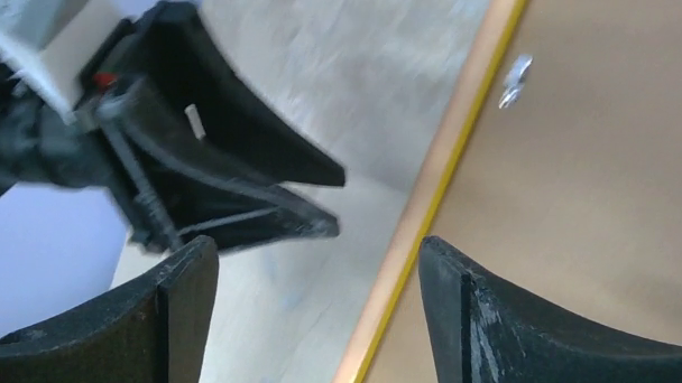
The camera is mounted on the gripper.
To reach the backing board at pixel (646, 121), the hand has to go right.
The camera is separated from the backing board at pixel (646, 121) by 19.7 cm.
